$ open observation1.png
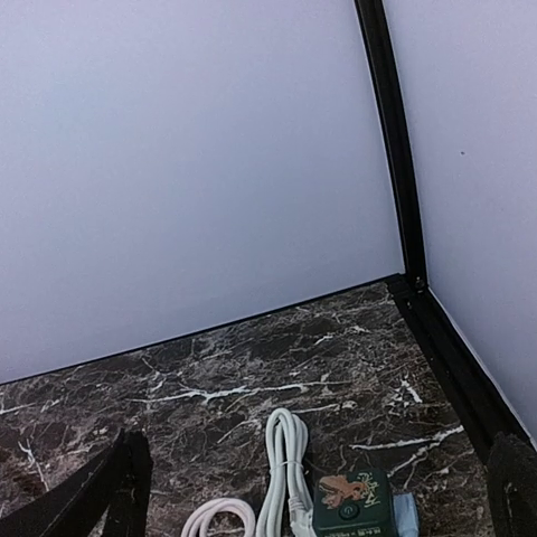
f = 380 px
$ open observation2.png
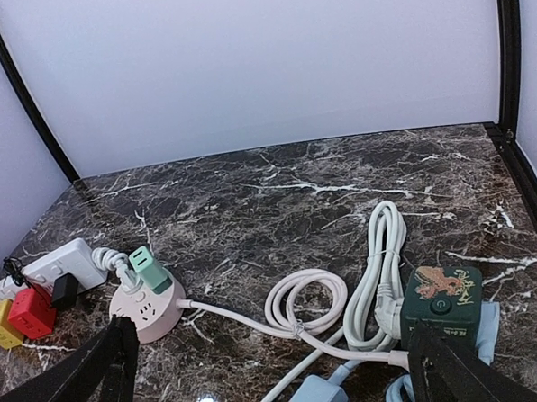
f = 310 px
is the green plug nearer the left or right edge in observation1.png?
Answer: right
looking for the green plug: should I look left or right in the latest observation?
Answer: left
